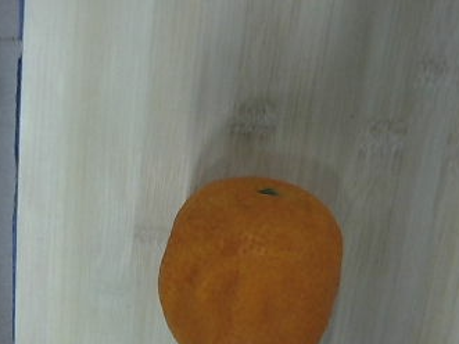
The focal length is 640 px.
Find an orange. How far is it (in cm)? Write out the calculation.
Location: (248, 285)
Edge pixels: (165, 253), (335, 299)
Apparent span = √((335 - 165)² + (299 - 253)²) = 176 px
True span ≈ 6.7 cm
Distance from the camera = focal length · true span / apparent span = 640 · 6.7 / 176 = 24.4 cm
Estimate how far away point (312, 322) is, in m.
0.234
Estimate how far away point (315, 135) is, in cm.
28.4
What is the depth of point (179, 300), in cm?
24.1
